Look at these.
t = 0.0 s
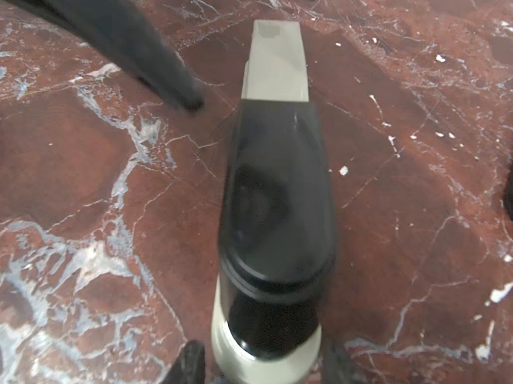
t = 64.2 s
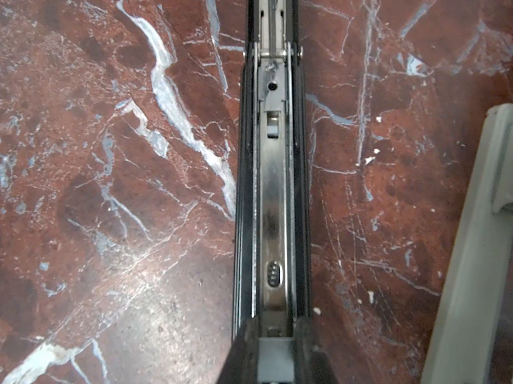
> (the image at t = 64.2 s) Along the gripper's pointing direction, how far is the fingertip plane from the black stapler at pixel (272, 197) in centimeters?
The gripper's remaining advance to be level with the black stapler at pixel (272, 197) is 3.6 centimeters.
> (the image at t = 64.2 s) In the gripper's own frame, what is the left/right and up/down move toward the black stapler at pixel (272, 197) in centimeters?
The lateral and vertical move bringing the gripper in line with the black stapler at pixel (272, 197) is 0.2 centimeters right and 2.6 centimeters up.
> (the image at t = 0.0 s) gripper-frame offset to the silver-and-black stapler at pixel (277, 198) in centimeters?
Using the gripper's own axes, the move from the fingertips to the silver-and-black stapler at pixel (277, 198) is 0.6 centimeters right, 4.5 centimeters up and 0.6 centimeters forward.
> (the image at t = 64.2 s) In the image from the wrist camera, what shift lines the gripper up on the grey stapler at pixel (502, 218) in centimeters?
To line the gripper up with the grey stapler at pixel (502, 218), it should move 10.3 centimeters right and 1.1 centimeters up.
